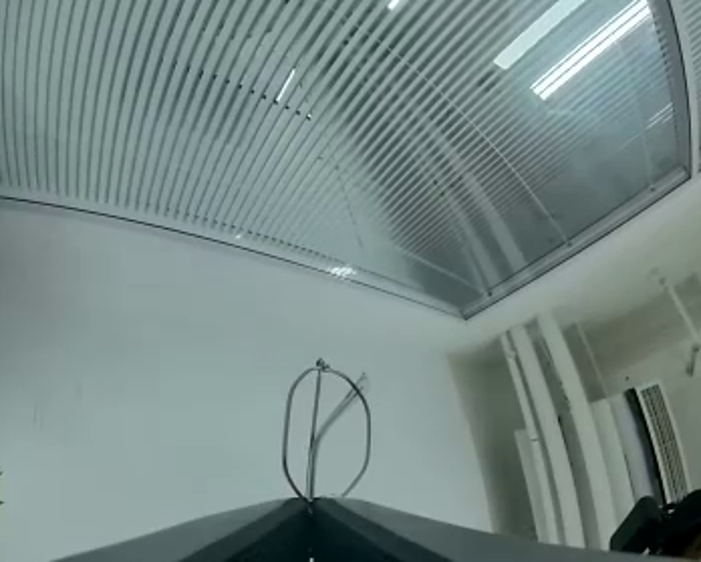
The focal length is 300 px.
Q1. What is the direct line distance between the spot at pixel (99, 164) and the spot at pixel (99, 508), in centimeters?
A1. It comes to 68.9 centimeters.

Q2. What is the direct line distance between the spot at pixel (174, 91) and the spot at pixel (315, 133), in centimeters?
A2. It comes to 24.7 centimeters.

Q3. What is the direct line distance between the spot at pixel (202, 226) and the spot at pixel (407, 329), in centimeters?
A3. It comes to 81.9 centimeters.

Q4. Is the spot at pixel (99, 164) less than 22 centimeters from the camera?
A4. No.

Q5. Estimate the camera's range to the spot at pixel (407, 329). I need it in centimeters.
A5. Looks like 116.1 centimeters.

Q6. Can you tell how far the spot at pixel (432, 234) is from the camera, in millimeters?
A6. 829 millimeters.

